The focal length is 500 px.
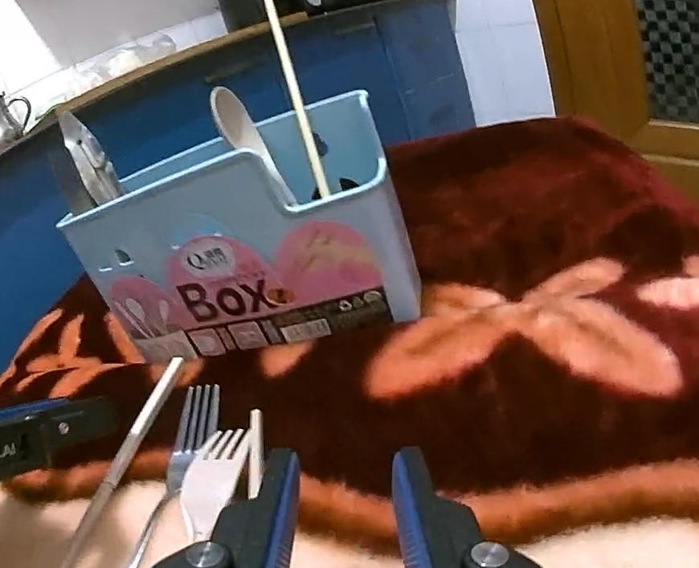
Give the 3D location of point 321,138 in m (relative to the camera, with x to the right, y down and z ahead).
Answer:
(-0.015, -0.083, 0.271)

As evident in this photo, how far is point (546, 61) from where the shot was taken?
131.2cm

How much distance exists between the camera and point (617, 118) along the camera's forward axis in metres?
1.268

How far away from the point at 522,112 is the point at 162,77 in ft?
3.724

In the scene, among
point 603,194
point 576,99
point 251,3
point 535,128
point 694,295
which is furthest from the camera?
point 576,99

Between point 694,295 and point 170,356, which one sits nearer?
point 694,295

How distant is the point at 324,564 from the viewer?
14.5 centimetres

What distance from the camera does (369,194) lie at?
230 millimetres

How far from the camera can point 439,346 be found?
22.6 centimetres

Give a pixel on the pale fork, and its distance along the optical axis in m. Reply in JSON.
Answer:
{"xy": [213, 488], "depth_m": 0.180}

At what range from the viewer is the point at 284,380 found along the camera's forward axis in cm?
23.9

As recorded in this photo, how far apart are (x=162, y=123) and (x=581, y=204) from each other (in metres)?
0.751

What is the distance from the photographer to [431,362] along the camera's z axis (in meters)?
0.220

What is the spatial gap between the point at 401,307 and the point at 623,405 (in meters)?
0.129

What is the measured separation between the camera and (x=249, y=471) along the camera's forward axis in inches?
7.32

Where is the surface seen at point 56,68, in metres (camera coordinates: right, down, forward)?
(-0.760, -0.592, 1.047)

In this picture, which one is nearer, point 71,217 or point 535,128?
point 71,217

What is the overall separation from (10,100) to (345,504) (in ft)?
4.020
